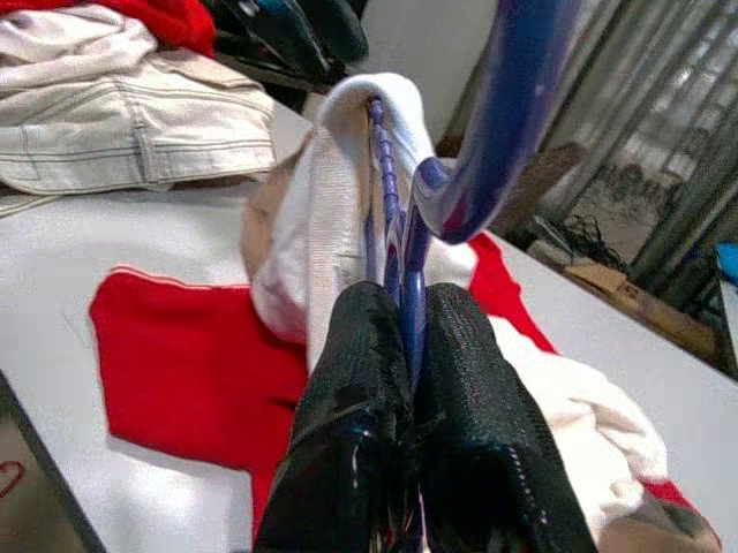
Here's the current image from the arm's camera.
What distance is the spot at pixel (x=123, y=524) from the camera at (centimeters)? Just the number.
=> 20.2
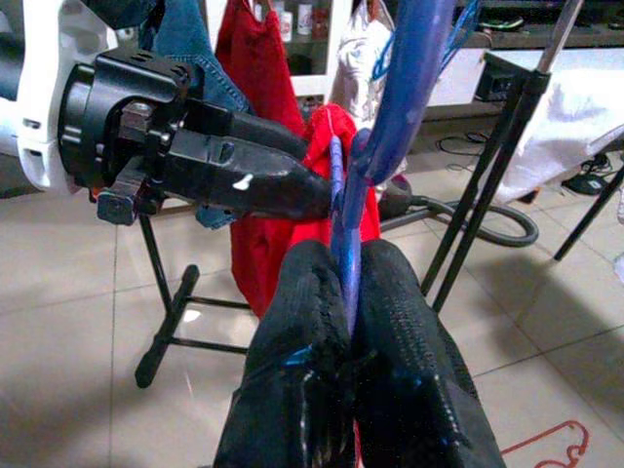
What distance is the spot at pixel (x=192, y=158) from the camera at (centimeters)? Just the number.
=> 14.0
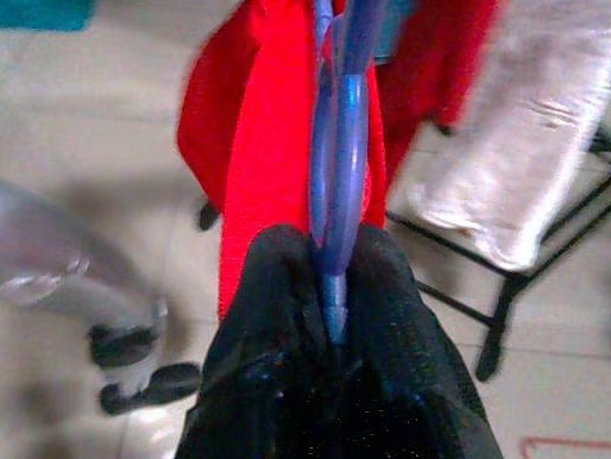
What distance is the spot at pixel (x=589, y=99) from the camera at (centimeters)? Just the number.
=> 51.8
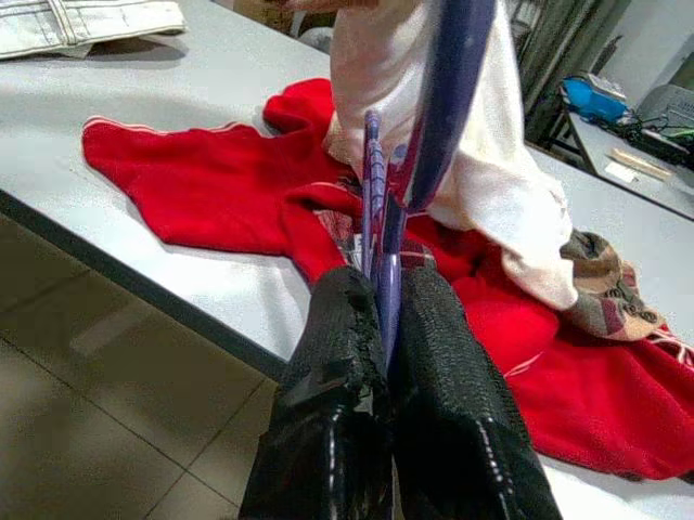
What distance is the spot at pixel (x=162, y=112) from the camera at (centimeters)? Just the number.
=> 37.8
